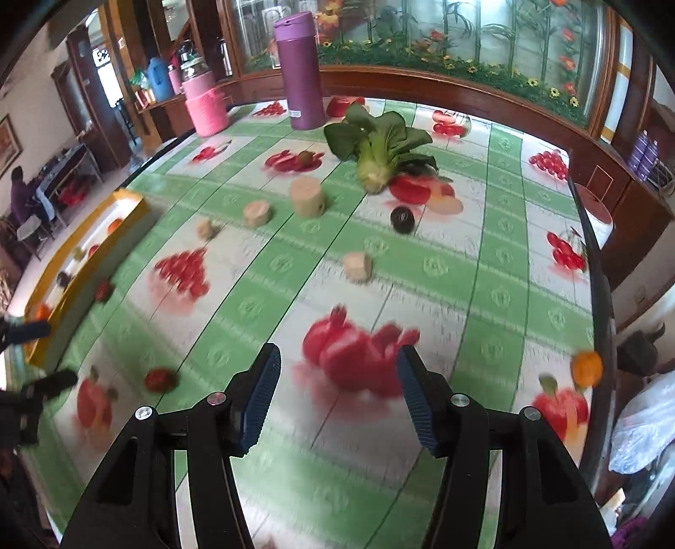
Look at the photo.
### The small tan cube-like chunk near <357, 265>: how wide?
2.2 centimeters

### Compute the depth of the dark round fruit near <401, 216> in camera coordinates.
23.0 centimeters

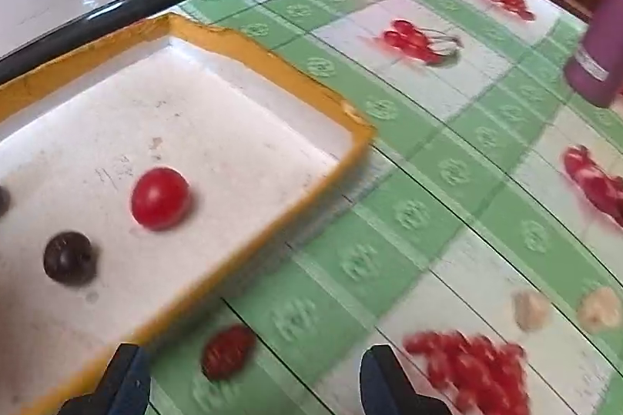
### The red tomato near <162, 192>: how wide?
3.0 centimeters

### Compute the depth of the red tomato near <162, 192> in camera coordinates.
23.4 centimeters

